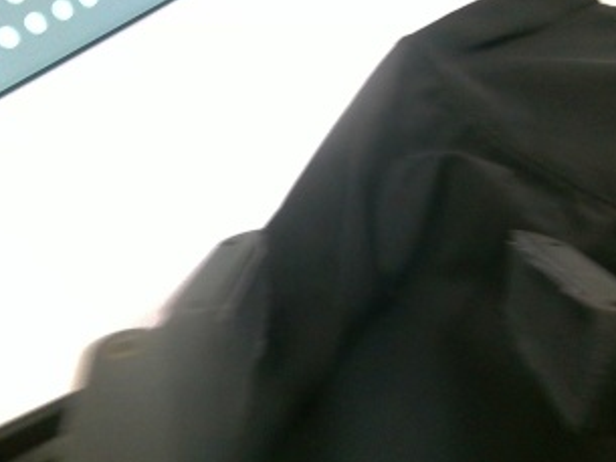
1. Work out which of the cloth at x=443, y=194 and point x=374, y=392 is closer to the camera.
point x=374, y=392
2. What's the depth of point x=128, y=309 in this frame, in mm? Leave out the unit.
155
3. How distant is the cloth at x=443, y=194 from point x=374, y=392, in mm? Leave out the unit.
81
